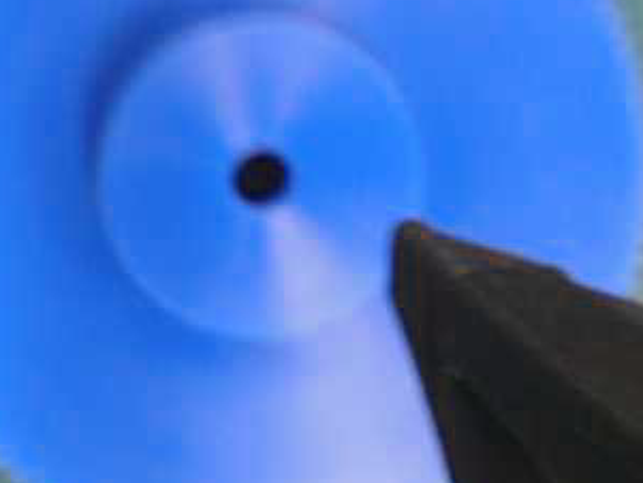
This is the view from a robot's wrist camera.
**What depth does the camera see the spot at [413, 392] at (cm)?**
About 27.3cm from the camera.

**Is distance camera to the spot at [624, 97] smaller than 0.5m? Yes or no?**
yes

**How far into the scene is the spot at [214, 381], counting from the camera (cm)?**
About 26.8cm.

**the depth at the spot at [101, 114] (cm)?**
That's 26.2cm.

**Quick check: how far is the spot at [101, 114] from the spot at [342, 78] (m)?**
I get 0.047m.

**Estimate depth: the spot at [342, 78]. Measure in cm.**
Roughly 26.1cm.

